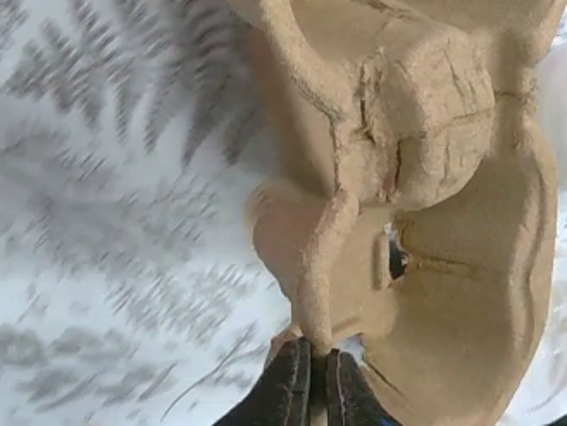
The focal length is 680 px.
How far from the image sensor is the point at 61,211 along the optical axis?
297mm

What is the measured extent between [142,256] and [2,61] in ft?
0.322

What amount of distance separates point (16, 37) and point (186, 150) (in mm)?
83

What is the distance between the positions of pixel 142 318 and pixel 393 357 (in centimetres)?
14.6

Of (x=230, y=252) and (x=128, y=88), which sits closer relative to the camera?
(x=128, y=88)

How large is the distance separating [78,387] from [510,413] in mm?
192

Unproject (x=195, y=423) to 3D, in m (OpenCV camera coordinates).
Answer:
(-0.044, 0.106, 0.334)

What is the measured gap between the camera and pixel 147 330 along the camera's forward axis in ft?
1.044

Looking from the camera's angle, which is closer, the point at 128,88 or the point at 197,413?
the point at 128,88

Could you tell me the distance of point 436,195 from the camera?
6.08 inches

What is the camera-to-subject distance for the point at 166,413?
12.81 inches

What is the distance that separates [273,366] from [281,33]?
0.060m

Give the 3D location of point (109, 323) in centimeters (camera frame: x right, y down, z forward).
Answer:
(-7.9, 5.1, 30.9)

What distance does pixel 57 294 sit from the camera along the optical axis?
298mm

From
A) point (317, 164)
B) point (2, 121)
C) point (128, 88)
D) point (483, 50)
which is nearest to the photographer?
point (317, 164)

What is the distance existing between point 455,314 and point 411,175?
0.247ft

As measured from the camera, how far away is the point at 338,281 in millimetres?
194

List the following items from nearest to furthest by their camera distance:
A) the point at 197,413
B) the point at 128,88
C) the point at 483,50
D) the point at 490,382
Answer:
the point at 483,50 < the point at 490,382 < the point at 128,88 < the point at 197,413

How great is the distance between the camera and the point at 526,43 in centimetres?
16.9

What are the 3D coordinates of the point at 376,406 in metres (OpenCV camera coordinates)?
(0.014, 0.030, 0.102)

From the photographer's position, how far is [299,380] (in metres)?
0.116

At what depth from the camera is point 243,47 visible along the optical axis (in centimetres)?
33.2
